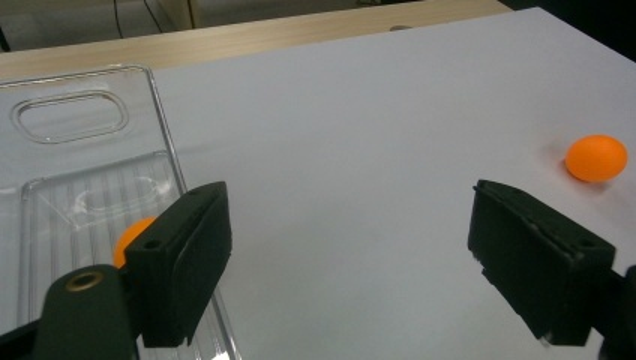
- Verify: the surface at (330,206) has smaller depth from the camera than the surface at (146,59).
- yes
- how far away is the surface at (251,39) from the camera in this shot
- approx. 15.4 inches
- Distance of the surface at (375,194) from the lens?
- approx. 9.7 inches
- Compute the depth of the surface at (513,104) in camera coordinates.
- approx. 13.5 inches
